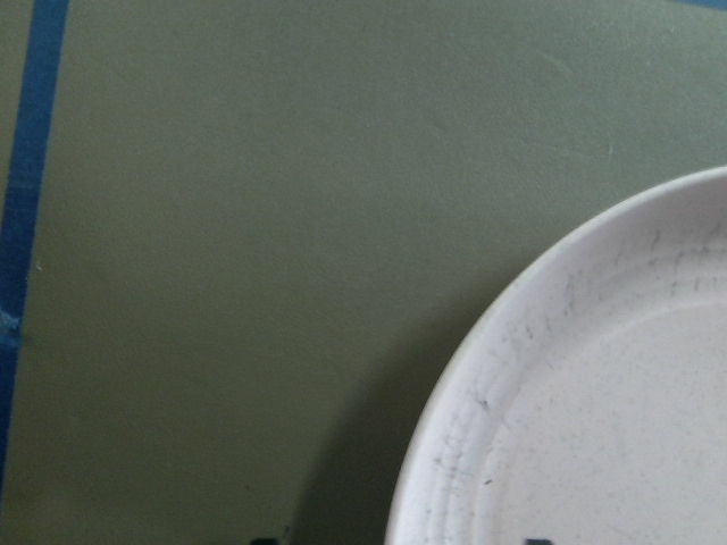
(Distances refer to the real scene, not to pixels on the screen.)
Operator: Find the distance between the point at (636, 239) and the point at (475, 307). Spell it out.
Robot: five centimetres
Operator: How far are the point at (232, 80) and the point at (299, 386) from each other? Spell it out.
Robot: ten centimetres
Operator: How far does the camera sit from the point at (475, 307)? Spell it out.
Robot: seventeen centimetres
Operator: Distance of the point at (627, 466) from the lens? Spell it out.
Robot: sixteen centimetres
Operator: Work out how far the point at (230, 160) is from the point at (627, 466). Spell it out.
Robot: fifteen centimetres
